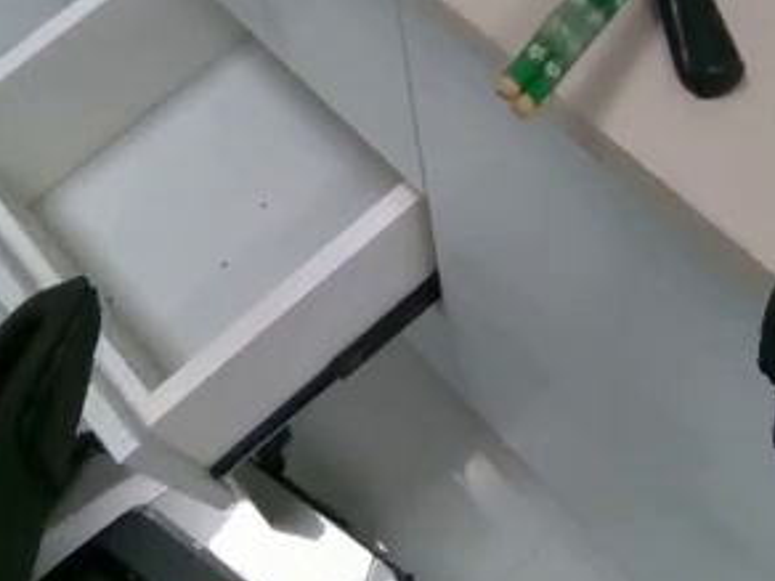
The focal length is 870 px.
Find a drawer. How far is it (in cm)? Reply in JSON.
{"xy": [134, 163], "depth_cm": 77.5}
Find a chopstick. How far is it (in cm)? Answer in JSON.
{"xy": [571, 25], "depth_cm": 24.2}
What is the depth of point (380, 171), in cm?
72.7
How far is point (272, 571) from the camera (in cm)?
79.3
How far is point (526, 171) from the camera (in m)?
0.362
